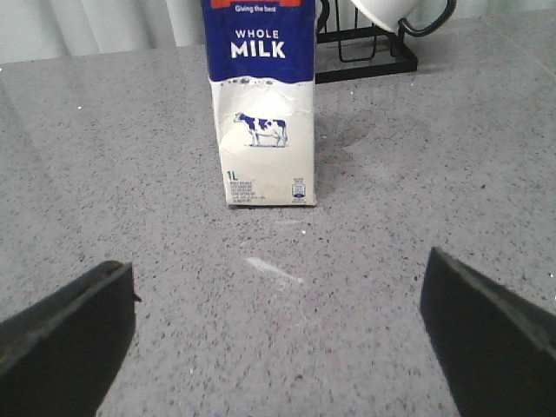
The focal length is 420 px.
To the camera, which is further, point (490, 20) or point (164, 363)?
point (490, 20)

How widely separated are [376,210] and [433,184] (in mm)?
58

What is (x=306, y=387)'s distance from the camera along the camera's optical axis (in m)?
0.237

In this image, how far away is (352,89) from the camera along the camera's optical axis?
50.8 centimetres

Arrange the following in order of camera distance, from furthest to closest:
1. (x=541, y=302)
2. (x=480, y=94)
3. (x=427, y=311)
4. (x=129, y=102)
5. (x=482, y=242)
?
1. (x=129, y=102)
2. (x=480, y=94)
3. (x=482, y=242)
4. (x=541, y=302)
5. (x=427, y=311)

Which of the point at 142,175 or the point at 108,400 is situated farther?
the point at 142,175

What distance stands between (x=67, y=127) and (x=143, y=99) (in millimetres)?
94

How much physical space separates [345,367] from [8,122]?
493mm

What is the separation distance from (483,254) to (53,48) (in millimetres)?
671

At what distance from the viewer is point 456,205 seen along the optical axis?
33.8cm

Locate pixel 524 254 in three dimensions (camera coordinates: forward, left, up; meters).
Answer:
(0.295, -0.168, -0.045)

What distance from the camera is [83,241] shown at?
0.345 metres

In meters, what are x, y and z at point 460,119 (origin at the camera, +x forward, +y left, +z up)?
(0.434, -0.184, 0.071)

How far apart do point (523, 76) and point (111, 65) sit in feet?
1.794

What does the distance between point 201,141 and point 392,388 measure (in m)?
0.303

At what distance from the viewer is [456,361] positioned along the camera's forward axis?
87 mm

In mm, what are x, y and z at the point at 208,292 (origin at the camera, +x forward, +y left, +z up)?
(294, 49, -71)

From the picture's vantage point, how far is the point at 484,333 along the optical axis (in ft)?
0.257

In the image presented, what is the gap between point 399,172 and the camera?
376mm

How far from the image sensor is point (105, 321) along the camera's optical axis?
3.30 inches

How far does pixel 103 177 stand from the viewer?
411mm

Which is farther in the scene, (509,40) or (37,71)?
(37,71)

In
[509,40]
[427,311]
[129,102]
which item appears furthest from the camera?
[509,40]
